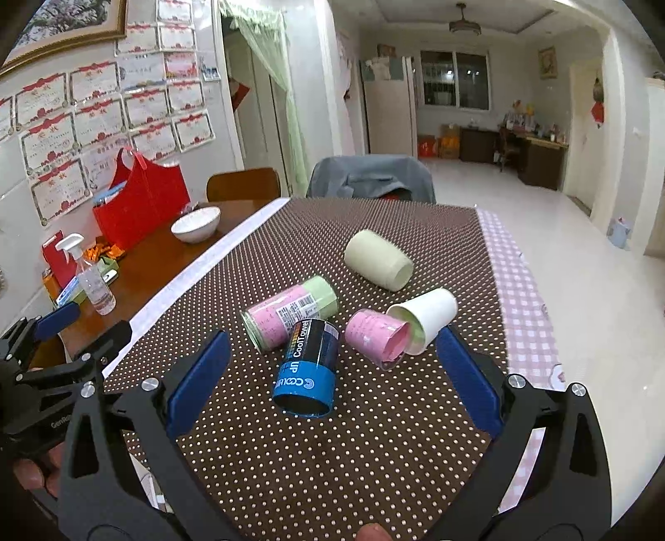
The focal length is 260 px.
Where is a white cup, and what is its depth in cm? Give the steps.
Position in the image: (375, 258)
Opposite edges: (349, 241), (408, 280)
Apparent size = √((408 − 349)² + (280 − 241)²) = 71 px
True size ≈ 12.1 cm
Distance from the camera = focal length × true size / apparent size = 260 × 12.1 / 71 = 44.3 cm
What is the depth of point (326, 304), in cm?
35.9
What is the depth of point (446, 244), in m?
0.529
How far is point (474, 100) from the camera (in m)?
3.599
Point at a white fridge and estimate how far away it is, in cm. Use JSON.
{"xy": [389, 87], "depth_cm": 304.2}
